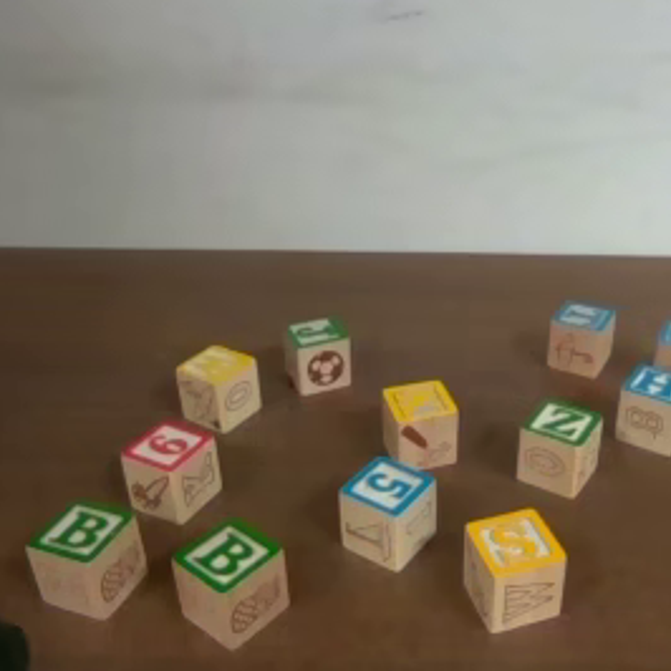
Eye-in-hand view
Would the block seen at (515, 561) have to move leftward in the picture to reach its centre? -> yes
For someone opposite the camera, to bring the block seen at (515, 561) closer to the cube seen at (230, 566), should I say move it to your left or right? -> right
